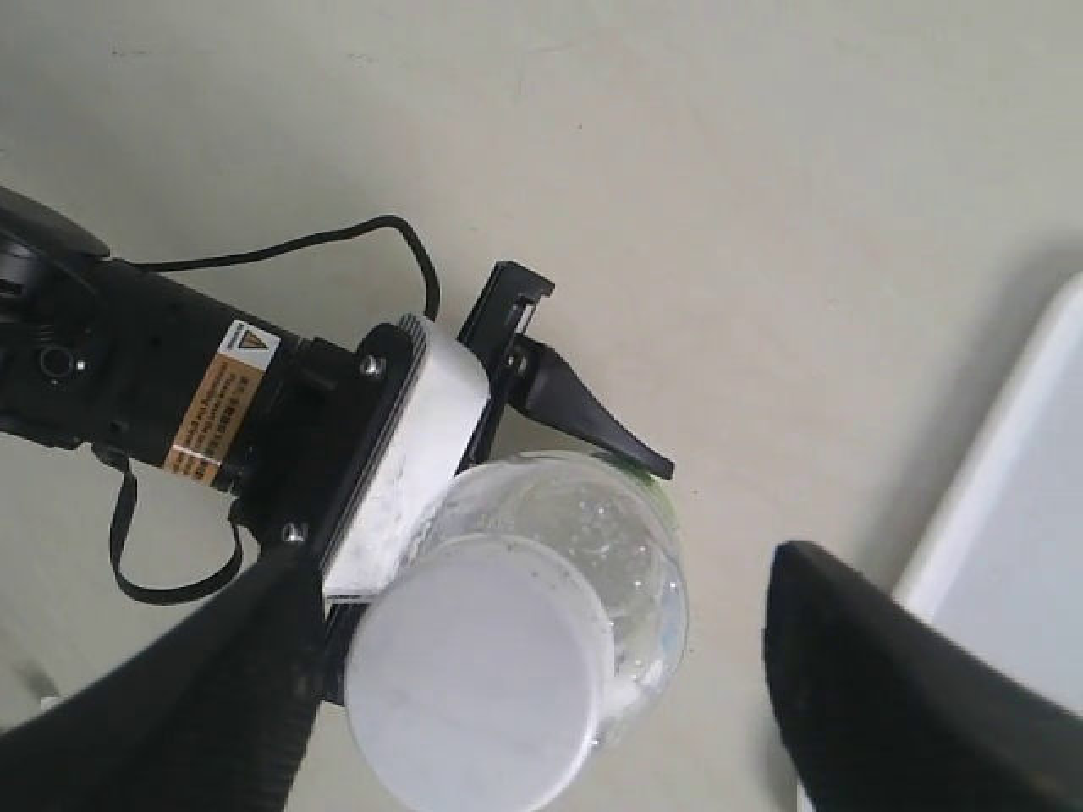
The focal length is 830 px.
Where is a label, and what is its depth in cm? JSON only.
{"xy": [220, 405], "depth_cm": 25.8}
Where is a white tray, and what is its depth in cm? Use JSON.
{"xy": [994, 574], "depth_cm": 32.8}
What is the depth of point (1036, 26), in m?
0.36
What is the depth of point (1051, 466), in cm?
33.0
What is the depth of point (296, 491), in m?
0.22
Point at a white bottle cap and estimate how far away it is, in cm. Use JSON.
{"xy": [479, 667], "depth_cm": 12.5}
